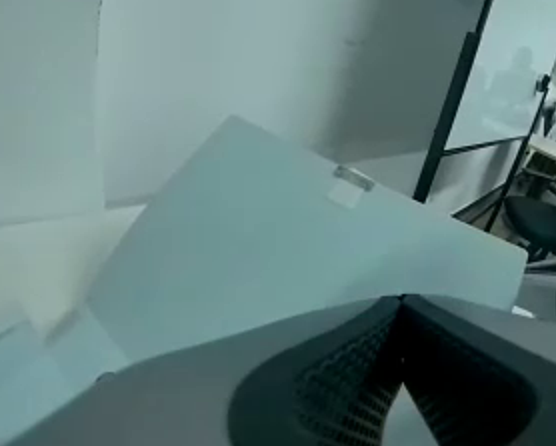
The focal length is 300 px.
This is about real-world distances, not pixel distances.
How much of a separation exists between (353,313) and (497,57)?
35.42 inches

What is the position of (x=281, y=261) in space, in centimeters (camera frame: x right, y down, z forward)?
(0.2, 3.0, 25.1)

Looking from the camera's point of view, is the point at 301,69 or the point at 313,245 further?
the point at 301,69

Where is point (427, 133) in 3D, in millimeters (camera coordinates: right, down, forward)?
(633, -384, 1154)

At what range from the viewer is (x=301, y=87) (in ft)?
2.341

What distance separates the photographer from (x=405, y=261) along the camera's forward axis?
215 mm

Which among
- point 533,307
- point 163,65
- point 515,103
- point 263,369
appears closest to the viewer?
point 263,369

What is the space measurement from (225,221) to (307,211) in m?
0.074

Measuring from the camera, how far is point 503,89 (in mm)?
732

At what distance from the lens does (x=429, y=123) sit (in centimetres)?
112.3

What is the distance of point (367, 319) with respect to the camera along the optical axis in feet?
0.317

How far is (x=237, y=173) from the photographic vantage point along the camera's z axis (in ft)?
0.970

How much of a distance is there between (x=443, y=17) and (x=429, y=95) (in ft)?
1.044

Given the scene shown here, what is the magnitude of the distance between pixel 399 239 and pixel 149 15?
552 millimetres

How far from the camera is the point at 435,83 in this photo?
0.988m

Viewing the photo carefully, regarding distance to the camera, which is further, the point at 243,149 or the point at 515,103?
the point at 515,103

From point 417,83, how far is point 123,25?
0.926 metres

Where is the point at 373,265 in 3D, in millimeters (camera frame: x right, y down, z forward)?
(69, 34, 223)

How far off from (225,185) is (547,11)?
1330 mm

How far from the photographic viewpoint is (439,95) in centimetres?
104.9

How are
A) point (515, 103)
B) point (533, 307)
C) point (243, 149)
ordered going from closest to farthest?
1. point (533, 307)
2. point (243, 149)
3. point (515, 103)

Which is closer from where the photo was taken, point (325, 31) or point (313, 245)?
point (313, 245)

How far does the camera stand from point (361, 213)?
0.241 m
